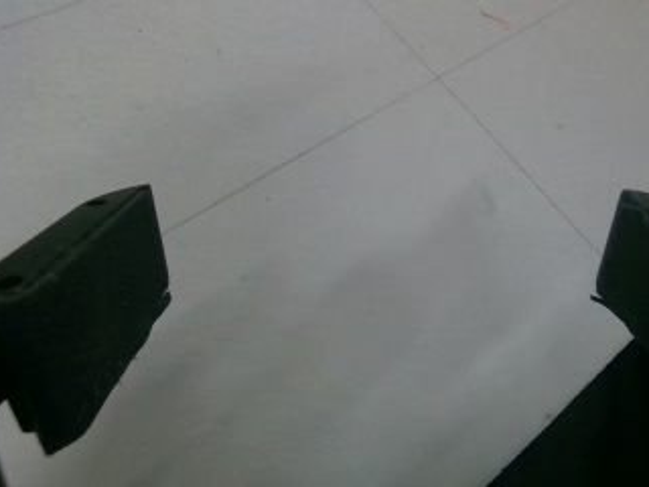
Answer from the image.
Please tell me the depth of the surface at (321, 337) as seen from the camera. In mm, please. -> 124 mm
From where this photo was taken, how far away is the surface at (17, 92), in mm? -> 145 mm
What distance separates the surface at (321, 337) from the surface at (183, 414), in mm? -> 40 mm
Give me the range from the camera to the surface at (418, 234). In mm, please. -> 137 mm
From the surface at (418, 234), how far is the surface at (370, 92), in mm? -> 55 mm
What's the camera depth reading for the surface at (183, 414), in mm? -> 115 mm
